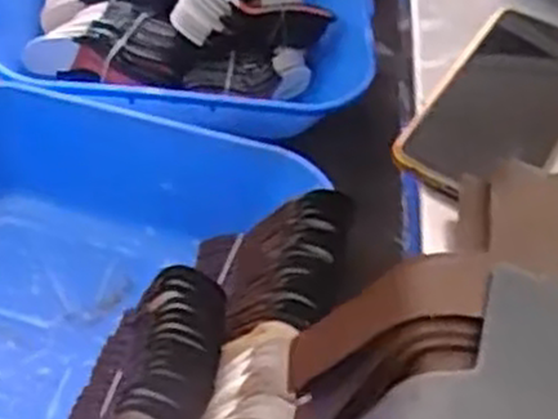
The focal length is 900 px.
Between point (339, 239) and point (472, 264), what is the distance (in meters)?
0.61

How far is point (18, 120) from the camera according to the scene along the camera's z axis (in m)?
1.26

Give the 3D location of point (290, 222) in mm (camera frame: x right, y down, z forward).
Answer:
(10, 13, 1087)

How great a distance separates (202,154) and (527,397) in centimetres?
94.2

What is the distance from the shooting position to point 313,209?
3.560 ft

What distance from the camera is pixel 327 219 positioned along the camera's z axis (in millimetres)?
1072

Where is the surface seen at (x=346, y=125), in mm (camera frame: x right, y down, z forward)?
(106, -142, 1494)

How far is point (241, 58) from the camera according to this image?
58.07 inches

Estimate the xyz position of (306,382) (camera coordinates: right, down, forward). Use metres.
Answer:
(0.012, 0.091, 0.498)

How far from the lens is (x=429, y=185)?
49.6 centimetres

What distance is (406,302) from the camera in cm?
45.0

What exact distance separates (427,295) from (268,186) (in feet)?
3.06

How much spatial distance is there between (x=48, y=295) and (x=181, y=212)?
26.9 centimetres

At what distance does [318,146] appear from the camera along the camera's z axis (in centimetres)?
151.8

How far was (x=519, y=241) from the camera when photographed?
0.49 metres

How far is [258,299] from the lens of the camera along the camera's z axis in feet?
3.38
